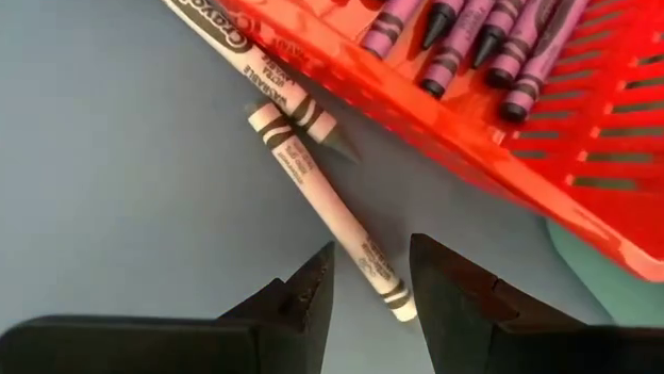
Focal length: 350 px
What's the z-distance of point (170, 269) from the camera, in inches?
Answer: Point (170, 269) sits about 3.8 in away.
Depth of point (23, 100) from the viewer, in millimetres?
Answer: I'd estimate 89 mm.
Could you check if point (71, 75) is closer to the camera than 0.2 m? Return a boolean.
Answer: True
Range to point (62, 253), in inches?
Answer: Looks like 3.6 in.
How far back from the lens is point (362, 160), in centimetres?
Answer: Roughly 10.8 cm from the viewpoint.
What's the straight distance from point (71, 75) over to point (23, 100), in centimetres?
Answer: They're about 1.3 cm apart.
